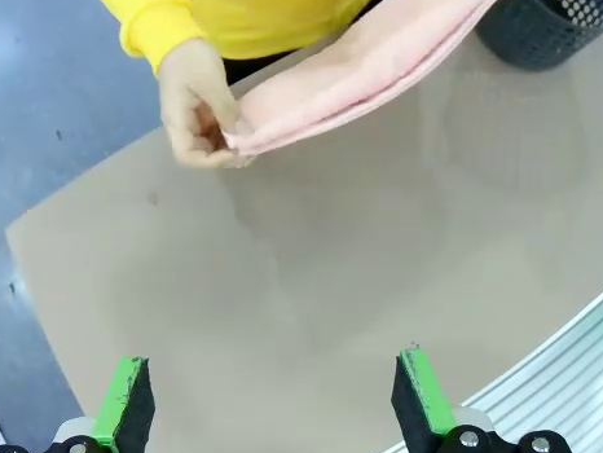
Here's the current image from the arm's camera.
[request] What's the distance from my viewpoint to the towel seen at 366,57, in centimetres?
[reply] 45.4 cm.
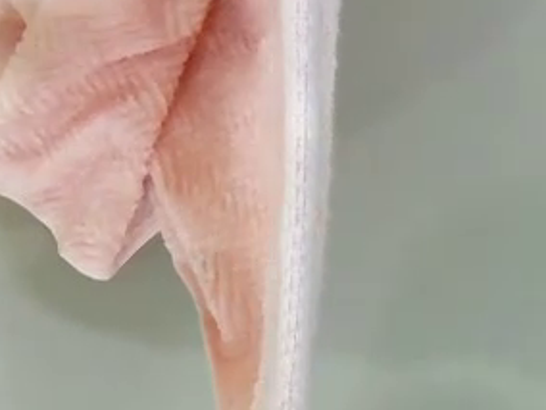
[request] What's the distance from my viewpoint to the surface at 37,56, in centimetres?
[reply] 41.1 cm.
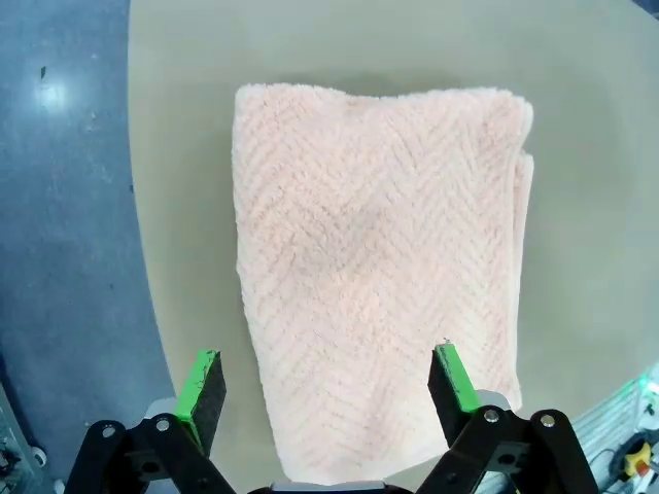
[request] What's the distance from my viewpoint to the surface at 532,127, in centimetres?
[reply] 29.8 cm.
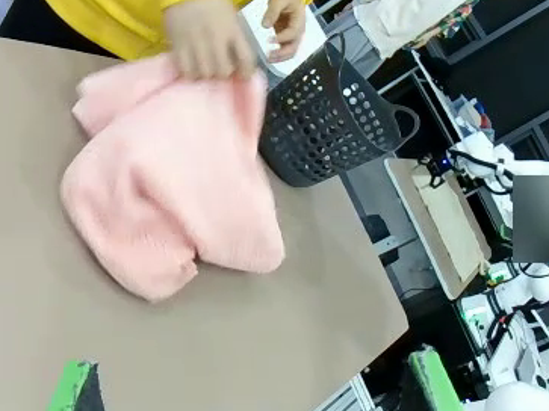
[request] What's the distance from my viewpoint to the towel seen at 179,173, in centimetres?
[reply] 61.9 cm.
